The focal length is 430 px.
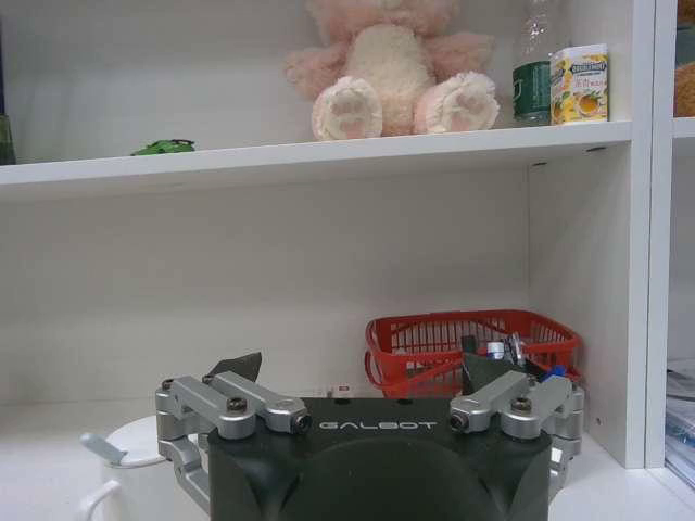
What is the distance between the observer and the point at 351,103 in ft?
1.333

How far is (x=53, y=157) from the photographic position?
25.43 inches

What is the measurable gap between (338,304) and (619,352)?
0.370 m

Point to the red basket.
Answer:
[471,347]

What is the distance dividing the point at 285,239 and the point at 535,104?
37.9cm

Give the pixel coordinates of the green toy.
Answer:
[164, 145]

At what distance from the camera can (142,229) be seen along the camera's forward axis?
656 mm

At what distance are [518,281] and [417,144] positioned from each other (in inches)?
13.78

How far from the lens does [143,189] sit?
56.2cm

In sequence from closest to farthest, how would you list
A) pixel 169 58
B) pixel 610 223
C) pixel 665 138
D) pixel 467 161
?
pixel 665 138, pixel 610 223, pixel 467 161, pixel 169 58

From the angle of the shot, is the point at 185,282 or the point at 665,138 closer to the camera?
the point at 665,138

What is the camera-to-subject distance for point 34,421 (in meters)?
0.631

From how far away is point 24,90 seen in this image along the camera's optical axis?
0.635 meters

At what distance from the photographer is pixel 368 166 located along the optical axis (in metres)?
0.482

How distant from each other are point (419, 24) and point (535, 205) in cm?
29.4

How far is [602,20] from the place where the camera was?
42.3 cm

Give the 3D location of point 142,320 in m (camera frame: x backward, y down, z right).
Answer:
(-0.674, 0.089, -0.316)

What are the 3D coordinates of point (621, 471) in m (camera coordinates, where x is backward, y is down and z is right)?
(-0.428, 0.211, 0.284)

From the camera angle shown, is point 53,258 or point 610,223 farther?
point 53,258
